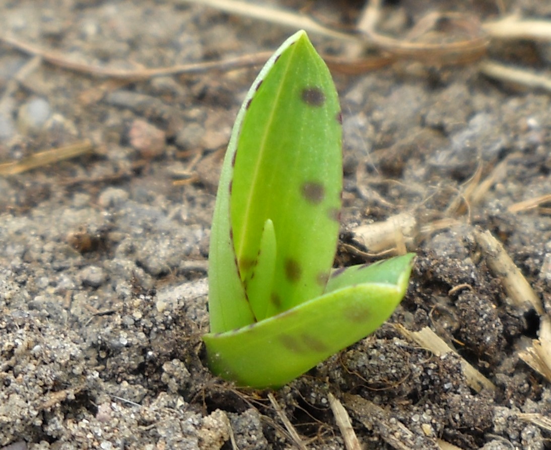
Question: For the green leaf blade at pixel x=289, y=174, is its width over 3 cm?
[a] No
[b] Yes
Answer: a

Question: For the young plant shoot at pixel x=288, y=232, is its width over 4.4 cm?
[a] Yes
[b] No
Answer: b

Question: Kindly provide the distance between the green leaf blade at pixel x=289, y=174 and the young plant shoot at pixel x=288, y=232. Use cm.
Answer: 0.7 cm.

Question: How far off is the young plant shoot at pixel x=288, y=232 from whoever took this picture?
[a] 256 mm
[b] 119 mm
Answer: b

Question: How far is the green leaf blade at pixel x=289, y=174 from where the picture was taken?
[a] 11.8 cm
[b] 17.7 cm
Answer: a

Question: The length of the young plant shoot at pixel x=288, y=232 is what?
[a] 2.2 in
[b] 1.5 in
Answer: b

